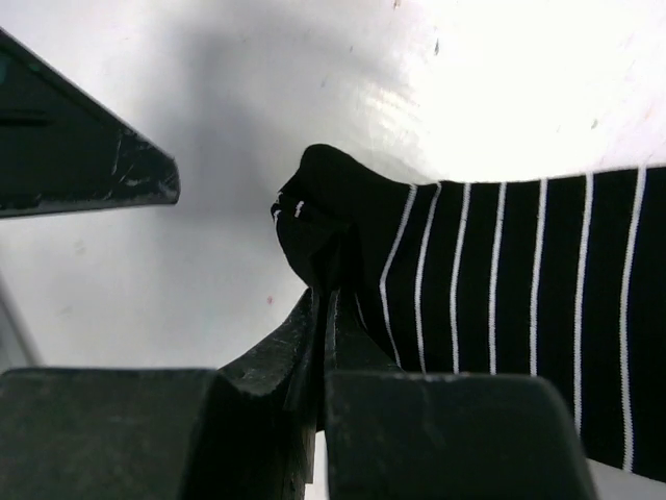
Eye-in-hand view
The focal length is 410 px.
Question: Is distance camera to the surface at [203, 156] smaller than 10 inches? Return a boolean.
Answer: true

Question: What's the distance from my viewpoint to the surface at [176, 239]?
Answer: 20.3 centimeters

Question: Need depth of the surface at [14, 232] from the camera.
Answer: 28.2 centimeters

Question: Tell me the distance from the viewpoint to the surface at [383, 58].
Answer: 15.5 centimeters

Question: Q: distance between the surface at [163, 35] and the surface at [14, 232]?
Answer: 18.1 centimeters

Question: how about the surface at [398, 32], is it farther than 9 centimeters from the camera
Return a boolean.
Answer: true

